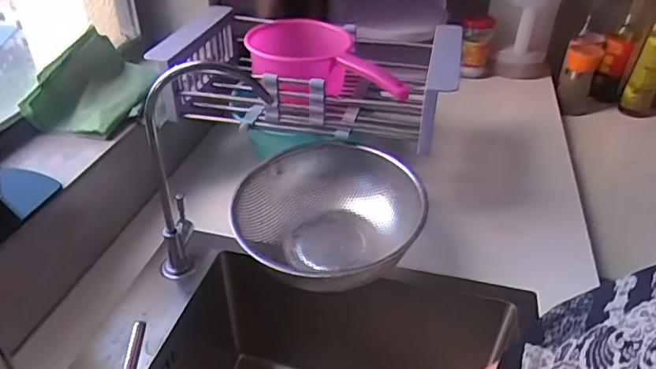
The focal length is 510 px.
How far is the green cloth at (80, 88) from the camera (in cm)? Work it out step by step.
Endpoints: (106, 36), (42, 131)
True size: about 15.0 cm
Size in the image = sqrt((106 - 42)^2 + (131 - 36)^2) = 115 px
Distance from the camera = focal length * true size / size in the image = 510 * 15.0 / 115 = 66.5 cm
